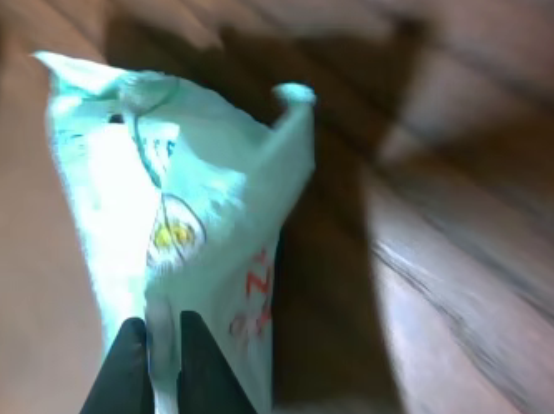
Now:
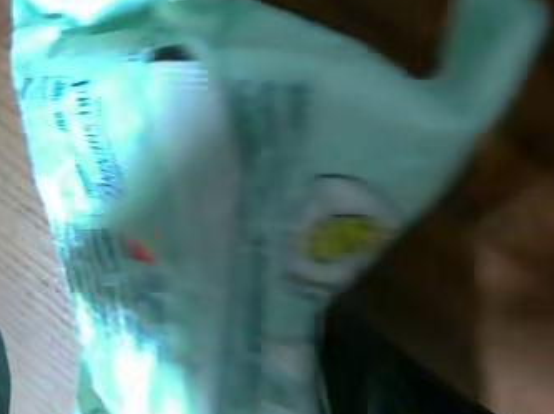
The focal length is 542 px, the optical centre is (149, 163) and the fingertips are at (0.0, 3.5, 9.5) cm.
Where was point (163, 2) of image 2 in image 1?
[124, 85]
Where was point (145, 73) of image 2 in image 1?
[104, 131]
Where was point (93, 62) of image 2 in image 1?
[86, 121]
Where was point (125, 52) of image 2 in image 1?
[101, 116]
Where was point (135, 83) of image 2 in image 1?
[100, 137]
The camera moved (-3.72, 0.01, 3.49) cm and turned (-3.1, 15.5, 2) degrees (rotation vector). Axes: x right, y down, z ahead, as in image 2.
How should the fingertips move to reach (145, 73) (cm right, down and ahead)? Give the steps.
Same point in image 1: (104, 131)
Lens distortion: small
With the camera's turn undone = (104, 131) rotated by (3.1, -15.5, -2) degrees = (-53, 103)
Disparity in x = -53 − 145 = -198 px
Pixels from centre = -53 − 149 = -202 px
Depth = (focal length × move right − pixels from centre × move ahead) ÷ disparity = (542 × (-3.72) − (-202) × 3.49) ÷ (-198) = (-2016.24 − (-704.98)) ÷ (-198) = -1311.26 ÷ (-198) = 6.6 cm
Right of the camera = (x − centre x) × depth ÷ focal length = (145 − 149) × 6.6 ÷ 542 = 0.0 cm
Down from the camera = (y − centre y) × depth ÷ focal length = (73 − 163) × 6.6 ÷ 542 = -1.1 cm
Offset = (right, down, depth) − fingertips = (0.0, -1.1, 6.6) − (0.0, 3.5, 9.5) = (0.0, -4.6, -2.9) cm
Between the fingers? no
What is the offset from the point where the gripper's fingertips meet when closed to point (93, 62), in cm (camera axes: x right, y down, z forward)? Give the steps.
Same point in image 1: (86, 121)
Lens distortion: small
With the camera's turn undone = (86, 121) rotated by (3.1, -15.5, -2) degrees = (-74, 92)
Disparity in x = -74 − 93 = -167 px
Pixels from centre = -74 − 149 = -223 px
Depth = (focal length × move right − pixels from centre × move ahead) ÷ disparity = (542 × (-3.72) − (-223) × 3.49) ÷ (-167) = (-2016.24 − (-778.27)) ÷ (-167) = -1237.97 ÷ (-167) = 7.4 cm
Right of the camera = (x − centre x) × depth ÷ focal length = (93 − 149) × 7.4 ÷ 542 = -0.8 cm
Down from the camera = (y − centre y) × depth ÷ focal length = (62 − 163) × 7.4 ÷ 542 = -1.4 cm
Offset = (right, down, depth) − fingertips = (-0.8, -1.4, 7.4) − (0.0, 3.5, 9.5) = (-0.8, -4.9, -2.1) cm
Between the fingers? no
